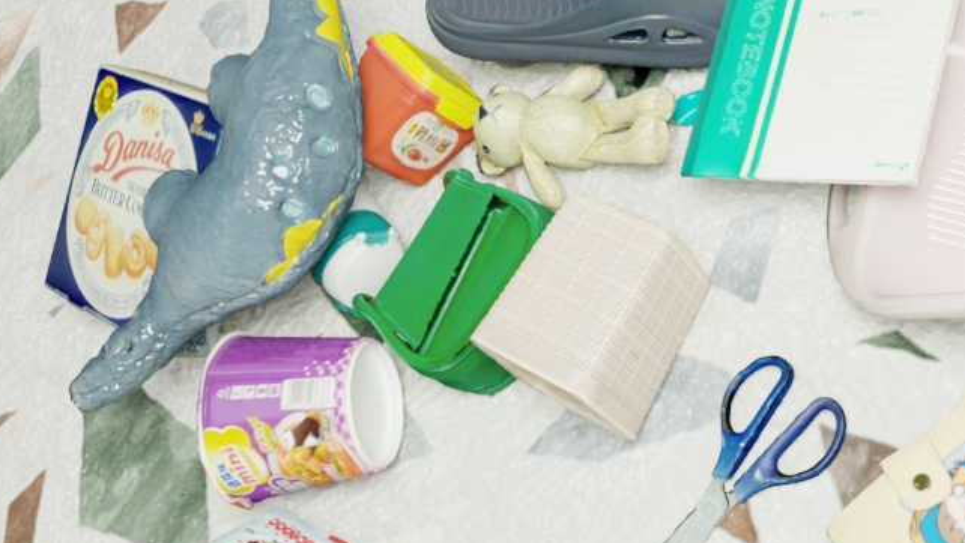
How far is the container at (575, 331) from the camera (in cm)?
81.7
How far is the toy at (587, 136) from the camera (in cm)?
89.9
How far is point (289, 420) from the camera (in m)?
0.825
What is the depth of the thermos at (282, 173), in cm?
98.7
